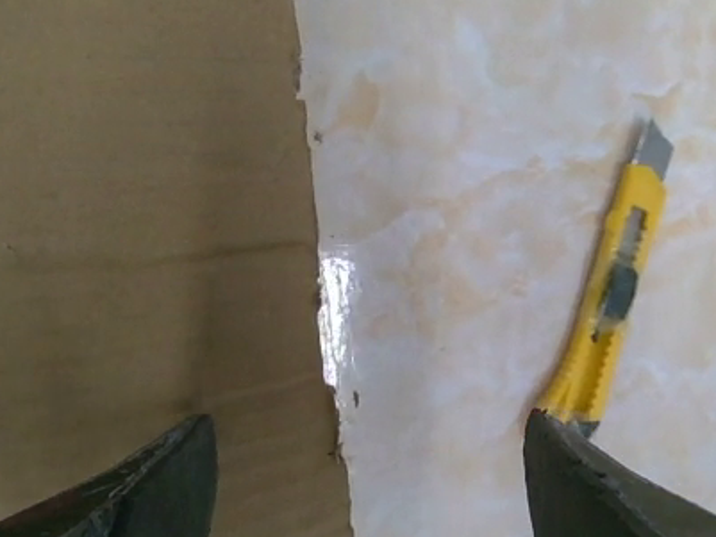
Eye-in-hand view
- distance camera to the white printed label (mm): no white printed label in view
- the spot at (661, 252) / the spot at (502, 439) distance (mm): 113
- camera range to the yellow utility knife (mm): 294
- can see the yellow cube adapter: no
